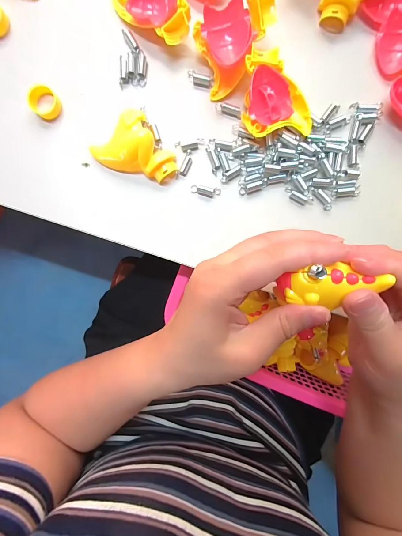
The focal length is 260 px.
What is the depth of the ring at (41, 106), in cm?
24.0
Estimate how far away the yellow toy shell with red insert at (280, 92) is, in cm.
22.4
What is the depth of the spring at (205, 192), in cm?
24.8
